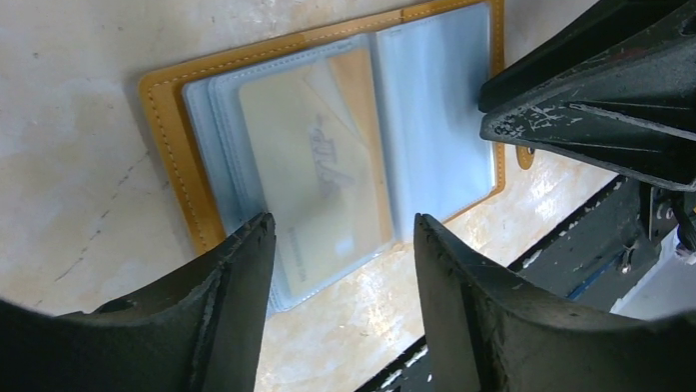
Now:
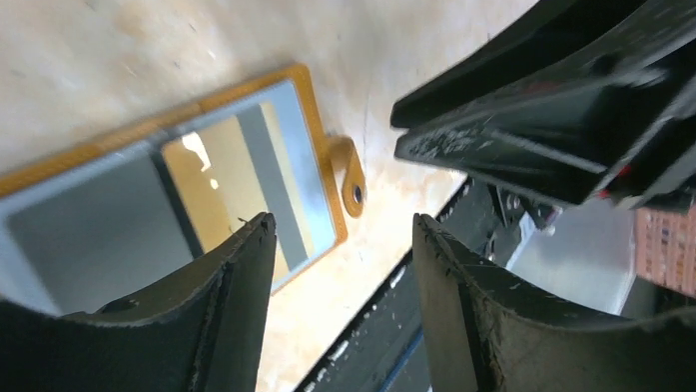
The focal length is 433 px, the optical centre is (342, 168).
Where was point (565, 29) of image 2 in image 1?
moved
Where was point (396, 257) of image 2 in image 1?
[536, 236]
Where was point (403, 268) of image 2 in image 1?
[540, 251]
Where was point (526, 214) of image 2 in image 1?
[674, 232]
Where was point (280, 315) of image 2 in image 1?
hidden
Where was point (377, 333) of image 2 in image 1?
hidden
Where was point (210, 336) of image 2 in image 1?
on the gripper
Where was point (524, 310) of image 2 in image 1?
on the gripper
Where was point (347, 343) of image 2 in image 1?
hidden
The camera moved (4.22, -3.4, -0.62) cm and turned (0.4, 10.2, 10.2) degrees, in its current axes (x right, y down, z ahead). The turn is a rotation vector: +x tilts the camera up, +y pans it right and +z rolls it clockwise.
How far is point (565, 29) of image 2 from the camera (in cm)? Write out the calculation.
Match in image 1: it moved, so can't triangulate
Depth by eye ≈ 16.3 cm
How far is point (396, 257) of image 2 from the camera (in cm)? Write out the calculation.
Match in image 1: (536, 236)
Lens distortion: small
Corrected for the turn = (536, 236) rotated by (-0.4, -10.2, -10.2) degrees = (458, 208)
Shift in x = 458 − 396 = 62 px
Pixels from centre = 458 − 342 = 116 px
Depth = (focal length × move right − pixels from centre × move ahead) ÷ shift = (433 × 4.22 − 116 × (-0.62)) ÷ 62 = (1827.26 − (-71.92)) ÷ 62 = 1899.18 ÷ 62 = 30.6 cm
